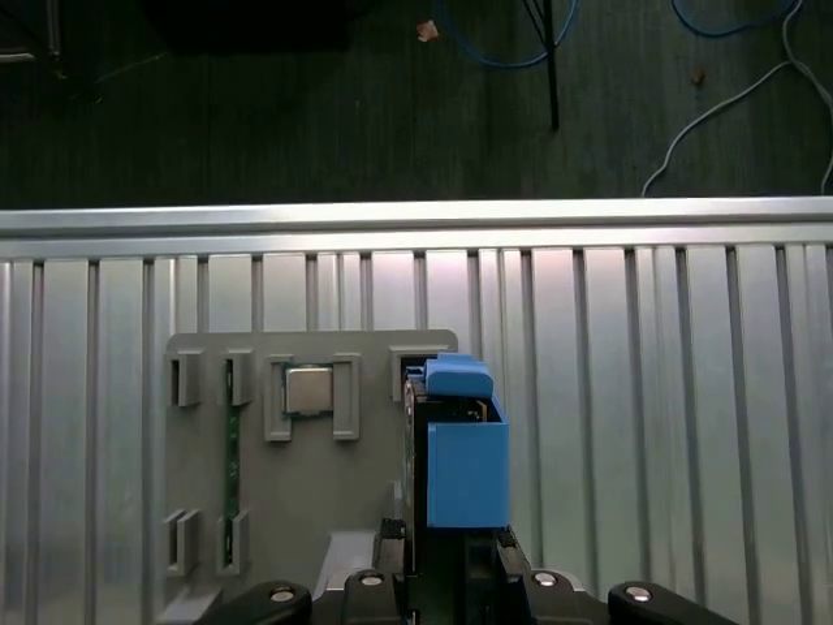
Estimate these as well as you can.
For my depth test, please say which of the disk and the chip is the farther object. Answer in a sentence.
Between the disk and the chip, the one lying at greater depth is the chip.
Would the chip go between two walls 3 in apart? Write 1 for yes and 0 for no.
1
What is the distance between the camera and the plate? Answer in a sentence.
The distance from the camera to the plate is 14.1 in.
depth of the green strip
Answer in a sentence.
The green strip appears at a camera distance of 13.6 in.
